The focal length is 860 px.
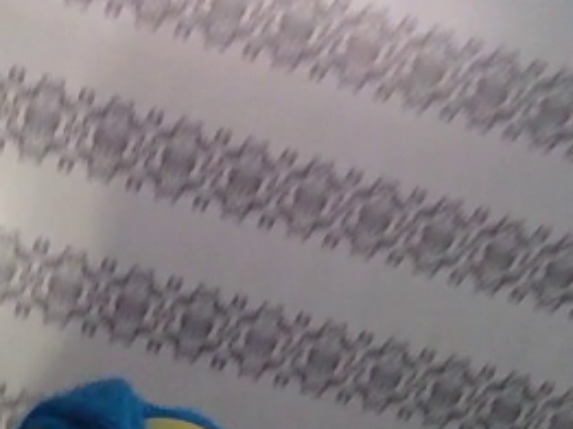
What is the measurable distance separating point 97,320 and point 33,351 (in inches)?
2.43

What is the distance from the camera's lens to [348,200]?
0.765 m

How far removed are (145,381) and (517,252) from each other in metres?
0.347

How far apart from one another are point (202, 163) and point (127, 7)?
0.144 m

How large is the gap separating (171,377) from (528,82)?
398mm

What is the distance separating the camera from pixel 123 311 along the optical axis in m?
0.743

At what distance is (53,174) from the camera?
0.699 meters

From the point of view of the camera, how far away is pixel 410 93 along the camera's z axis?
75.4 cm

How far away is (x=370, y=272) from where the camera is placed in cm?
78.5

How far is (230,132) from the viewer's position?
726 mm

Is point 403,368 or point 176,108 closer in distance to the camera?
point 176,108

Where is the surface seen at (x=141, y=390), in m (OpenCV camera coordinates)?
(-0.129, 0.156, 0.764)

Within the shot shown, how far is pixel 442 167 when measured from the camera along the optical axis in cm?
77.7

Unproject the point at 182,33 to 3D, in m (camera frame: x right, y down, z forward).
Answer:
(-0.085, -0.148, 0.696)

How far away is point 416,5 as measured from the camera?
28.98 inches

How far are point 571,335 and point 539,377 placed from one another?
0.156ft

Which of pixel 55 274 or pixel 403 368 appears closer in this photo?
pixel 55 274

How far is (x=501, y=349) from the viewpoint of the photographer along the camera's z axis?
83.2cm

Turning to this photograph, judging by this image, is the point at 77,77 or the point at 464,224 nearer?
the point at 77,77

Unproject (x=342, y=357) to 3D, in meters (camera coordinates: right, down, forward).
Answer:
(0.046, 0.126, 0.799)

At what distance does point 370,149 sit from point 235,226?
5.21 inches
